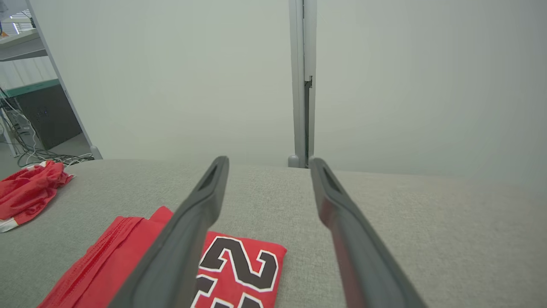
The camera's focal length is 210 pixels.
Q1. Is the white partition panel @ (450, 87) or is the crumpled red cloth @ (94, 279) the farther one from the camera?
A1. The white partition panel.

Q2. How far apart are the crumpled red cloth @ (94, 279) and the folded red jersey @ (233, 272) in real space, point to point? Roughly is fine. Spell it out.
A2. Fourteen centimetres.

